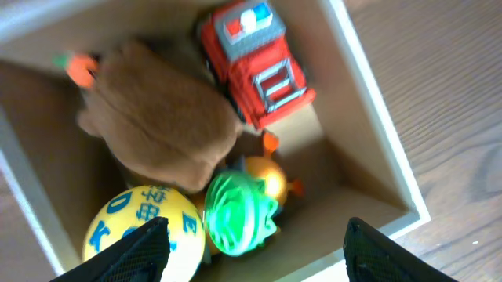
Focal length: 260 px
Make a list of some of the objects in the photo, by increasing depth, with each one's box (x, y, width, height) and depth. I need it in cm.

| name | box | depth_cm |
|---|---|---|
| yellow ball | [82, 186, 124, 96] | 13.5 |
| green toy | [205, 171, 73, 85] | 15.7 |
| brown plush toy | [78, 42, 164, 151] | 16.0 |
| red toy fire truck | [199, 1, 117, 128] | 16.1 |
| orange toy | [66, 54, 33, 35] | 16.6 |
| yellow ball | [246, 157, 42, 49] | 19.2 |
| orange toy | [246, 132, 58, 75] | 19.2 |
| cardboard box | [0, 0, 430, 282] | 20.5 |

